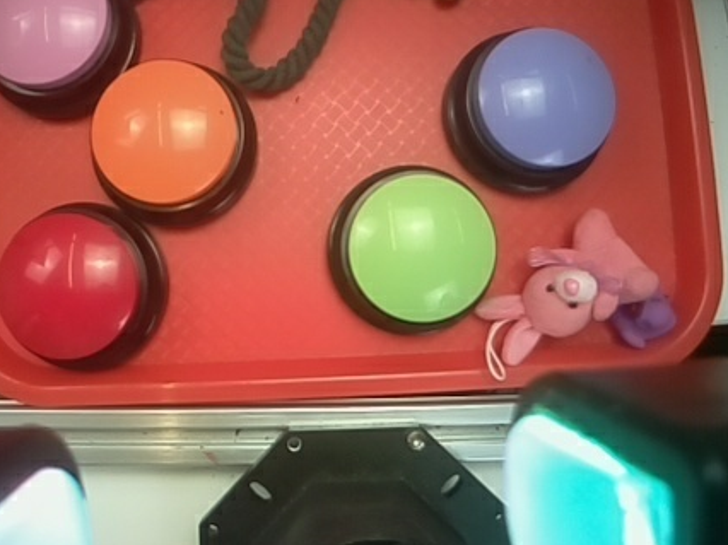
Question: Is the green button at <421, 246> nearer the camera than the spot at pixel <657, 84>, or is it the reverse? Answer in a sentence.
Answer: In the comparison between the green button at <421, 246> and the spot at pixel <657, 84>, the closer to the camera is the green button at <421, 246>.

Question: depth check: the spot at pixel <665, 349> vs the orange button at <170, 135>, which is farther
Answer in a sentence.
Answer: Between the spot at pixel <665, 349> and the orange button at <170, 135>, the object deeper in the scene is the spot at pixel <665, 349>.

Question: Estimate the camera's range to the spot at pixel <696, 323>. Answer in a sentence.
Answer: The spot at pixel <696, 323> has a depth from the camera of 30.9 cm.

